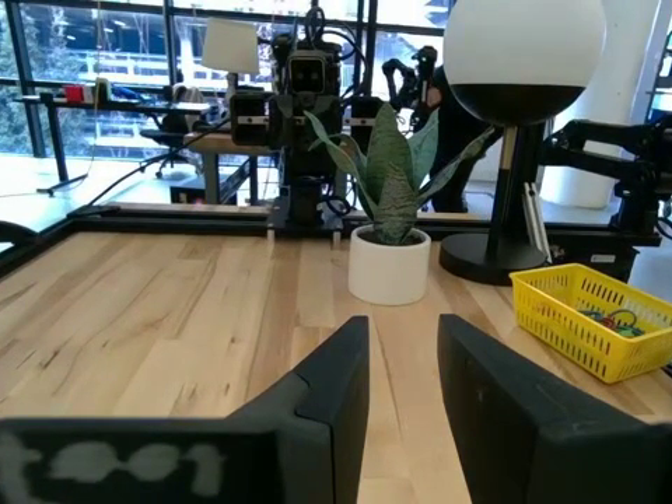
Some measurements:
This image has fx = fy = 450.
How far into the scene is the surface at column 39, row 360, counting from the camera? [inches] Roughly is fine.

16

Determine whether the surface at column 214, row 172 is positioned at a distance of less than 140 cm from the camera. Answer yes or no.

No.

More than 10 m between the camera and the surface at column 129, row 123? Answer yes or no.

No.

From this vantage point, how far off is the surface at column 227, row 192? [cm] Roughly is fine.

262

